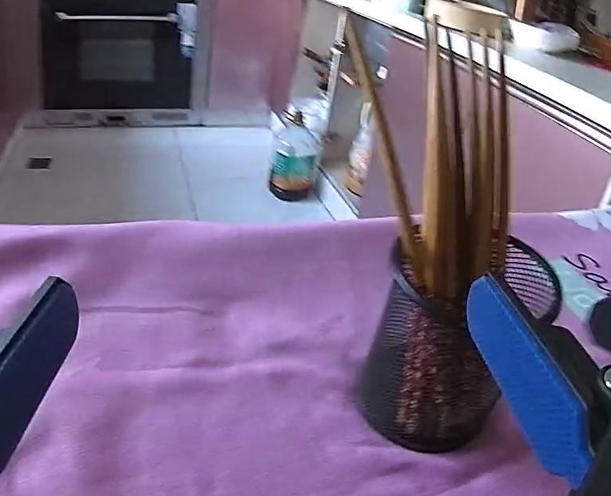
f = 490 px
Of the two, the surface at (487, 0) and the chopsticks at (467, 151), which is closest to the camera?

The chopsticks at (467, 151).

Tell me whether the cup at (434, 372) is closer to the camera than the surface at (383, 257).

yes

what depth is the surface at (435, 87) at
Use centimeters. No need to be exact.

26 cm from the camera.

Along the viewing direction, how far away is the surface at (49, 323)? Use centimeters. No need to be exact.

10 cm from the camera.

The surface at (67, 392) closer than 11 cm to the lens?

no

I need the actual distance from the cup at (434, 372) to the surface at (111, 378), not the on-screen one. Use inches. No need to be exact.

7 in or so.

